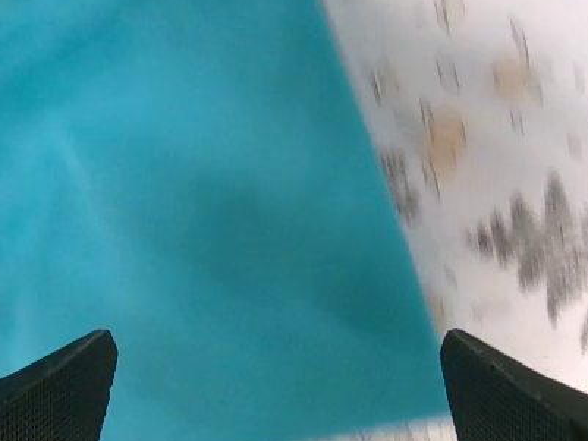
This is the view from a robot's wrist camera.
**Measure how far the surface at (208, 388) and the surface at (518, 37) are from each other.**
~163 mm.

**Checking: how far is the surface at (208, 388) from my camera right now?**
~223 mm.

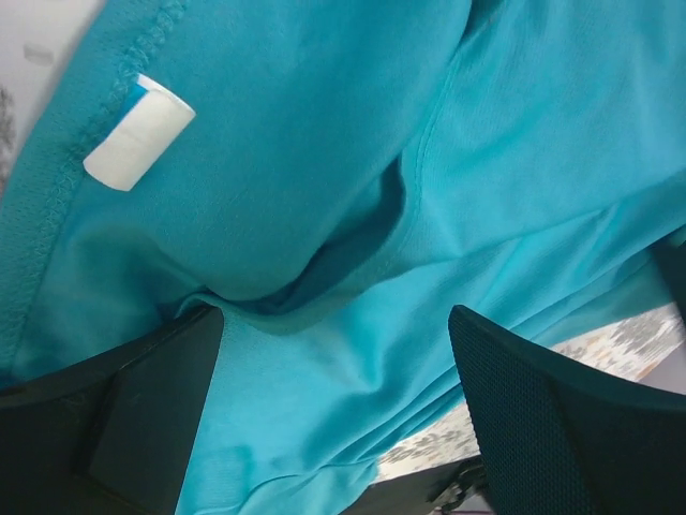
**Measure how far the surface at (182, 41) and the surface at (198, 138) are from each other.**
~23 mm.

**Checking: how far is the surface at (28, 53) from my camera right now?**
~83 mm.

